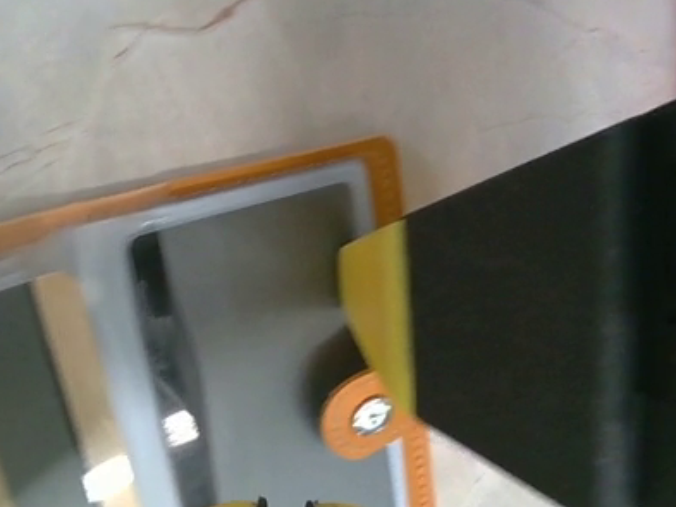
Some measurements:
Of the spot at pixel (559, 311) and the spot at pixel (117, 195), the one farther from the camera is the spot at pixel (117, 195).
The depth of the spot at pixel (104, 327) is 11.8cm.
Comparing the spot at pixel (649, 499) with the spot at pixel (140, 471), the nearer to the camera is the spot at pixel (649, 499).
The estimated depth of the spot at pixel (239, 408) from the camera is 14.1cm.
